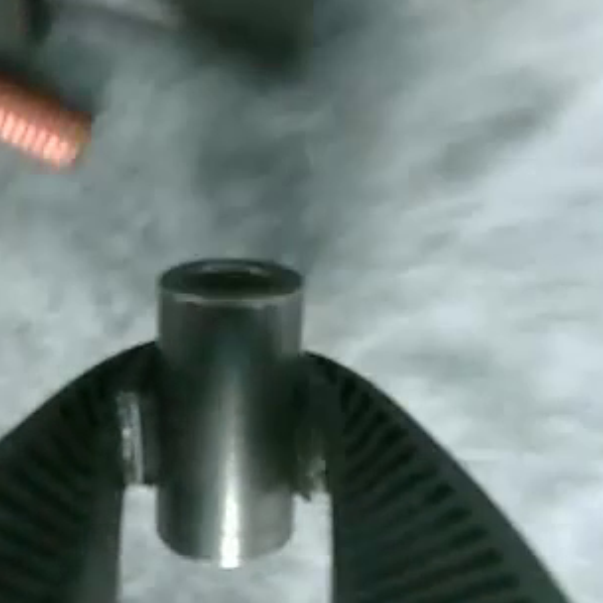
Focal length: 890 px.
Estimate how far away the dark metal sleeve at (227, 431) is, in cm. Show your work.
True span ≈ 3.8 cm
Edges: (224, 566), (231, 262)
Span in the image = √((231 - 224)² + (566 - 262)²) = 304 px
Distance from the camera = focal length · true span / span in the image = 890 · 3.8 / 304 = 11.1 cm
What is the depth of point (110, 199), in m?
0.128
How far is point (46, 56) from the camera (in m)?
0.123
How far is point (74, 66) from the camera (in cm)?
12.3
